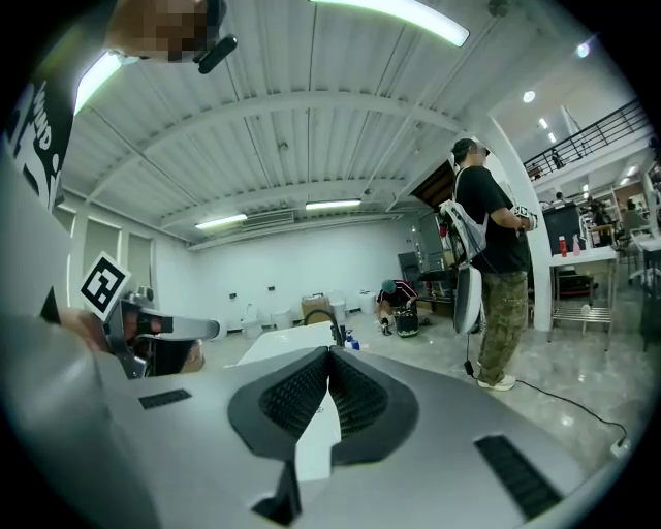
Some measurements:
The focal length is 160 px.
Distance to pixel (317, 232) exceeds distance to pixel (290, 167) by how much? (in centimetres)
206 centimetres

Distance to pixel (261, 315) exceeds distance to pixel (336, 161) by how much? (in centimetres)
154 centimetres

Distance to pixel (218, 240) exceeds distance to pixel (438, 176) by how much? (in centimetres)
76 centimetres

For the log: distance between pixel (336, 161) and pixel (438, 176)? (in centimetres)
230 centimetres

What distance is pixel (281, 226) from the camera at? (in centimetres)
373 centimetres

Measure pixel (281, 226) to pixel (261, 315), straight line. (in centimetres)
239 centimetres

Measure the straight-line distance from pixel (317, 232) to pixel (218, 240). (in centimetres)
267 centimetres

